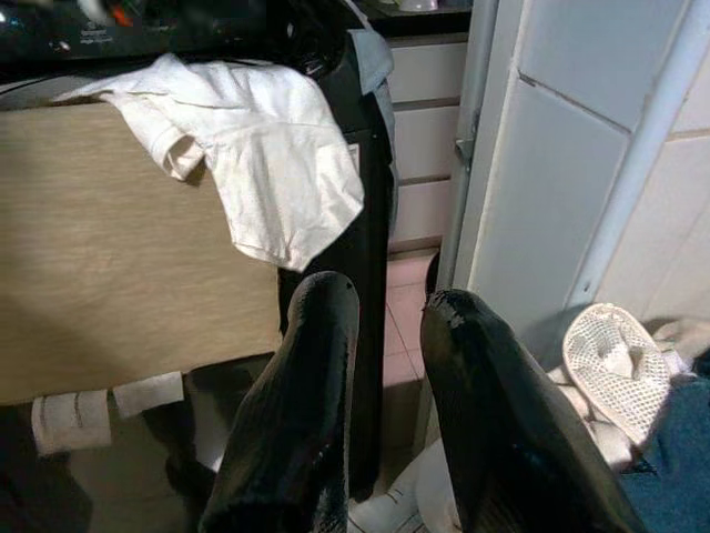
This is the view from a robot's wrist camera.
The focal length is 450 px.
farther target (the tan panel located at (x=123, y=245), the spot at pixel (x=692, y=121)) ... The tan panel located at (x=123, y=245)
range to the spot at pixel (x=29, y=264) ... 0.385 m
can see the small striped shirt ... No
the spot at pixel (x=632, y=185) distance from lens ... 0.226 m
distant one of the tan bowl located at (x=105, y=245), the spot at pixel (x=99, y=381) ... Not in this picture
